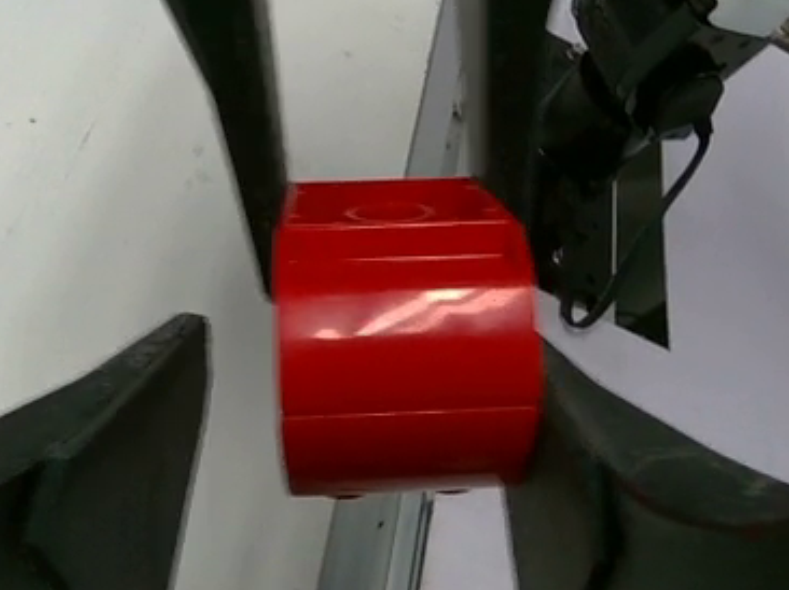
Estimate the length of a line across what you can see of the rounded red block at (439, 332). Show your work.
Real size: about 3.1 cm
Opposite edges: (279, 341), (533, 328)
Apparent size = sqrt((533 - 279)^2 + (341 - 328)^2) = 254 px
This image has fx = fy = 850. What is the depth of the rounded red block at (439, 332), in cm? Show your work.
Depth = focal length * real size / apparent size = 850 * 3.1 / 254 = 10.4 cm
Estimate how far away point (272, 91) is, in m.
0.133
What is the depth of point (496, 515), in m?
0.377
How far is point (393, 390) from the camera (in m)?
0.103
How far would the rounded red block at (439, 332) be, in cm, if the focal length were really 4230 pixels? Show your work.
Depth = focal length * real size / apparent size = 4230 * 3.1 / 254 = 51.6 cm
